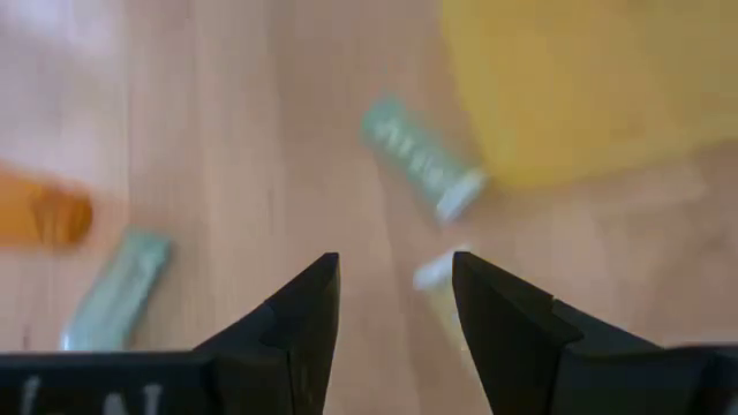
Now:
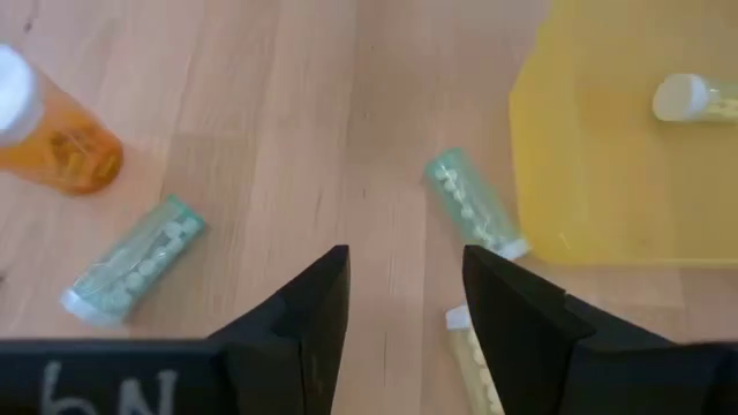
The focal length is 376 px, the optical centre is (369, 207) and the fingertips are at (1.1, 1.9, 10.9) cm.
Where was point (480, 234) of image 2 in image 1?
[433, 182]
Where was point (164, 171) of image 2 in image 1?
[128, 208]
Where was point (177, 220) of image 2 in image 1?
[147, 250]
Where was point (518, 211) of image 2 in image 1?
[480, 145]
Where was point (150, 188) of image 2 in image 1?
[120, 227]
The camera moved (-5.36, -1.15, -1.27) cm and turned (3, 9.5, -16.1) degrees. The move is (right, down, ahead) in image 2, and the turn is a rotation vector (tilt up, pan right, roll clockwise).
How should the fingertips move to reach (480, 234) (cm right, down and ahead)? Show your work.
Match in image 1: (433, 182)
Lens distortion: small
With the camera's turn undone = (433, 182) rotated by (-3, -9.5, 16.1) degrees = (372, 212)
Shift in x = 372 - 480 = -108 px
Pixels from centre = 372 - 369 = 3 px
Depth = (focal length × move right - pixels from centre × move ahead) / shift = (376 × (-5.36) - 3 × (-1.27)) / (-108) = (-2015.36 - (-3.81)) / (-108) = -2011.55 / (-108) = 18.6 cm
Right of the camera = (x - centre x) × depth / focal length = (480 - 369) × 18.6 / 376 = 5.5 cm
Down from the camera = (y - centre y) × depth / focal length = (234 - 207) × 18.6 / 376 = 1.3 cm
Offset = (right, down, depth) - fingertips = (5.5, 1.3, 18.6) - (1.1, 1.9, 10.9) = (4.4, -0.6, 7.7) cm
Between the fingers? no
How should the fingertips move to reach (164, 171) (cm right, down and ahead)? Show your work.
Match in image 1: (128, 208)
Lens distortion: small
With the camera's turn undone = (128, 208) rotated by (-3, -9.5, 16.1) degrees = (39, 144)
Shift in x = 39 - 164 = -125 px
Pixels from centre = 39 - 369 = -330 px
Depth = (focal length × move right - pixels from centre × move ahead) / shift = (376 × (-5.36) - (-330) × (-1.27)) / (-125) = (-2015.36 - 419.1) / (-125) = -2434.46 / (-125) = 19.5 cm
Right of the camera = (x - centre x) × depth / focal length = (164 - 369) × 19.5 / 376 = -10.6 cm
Down from the camera = (y - centre y) × depth / focal length = (171 - 207) × 19.5 / 376 = -1.9 cm
Offset = (right, down, depth) - fingertips = (-10.6, -1.9, 19.5) - (1.1, 1.9, 10.9) = (-11.7, -3.8, 8.6) cm
Between the fingers? no
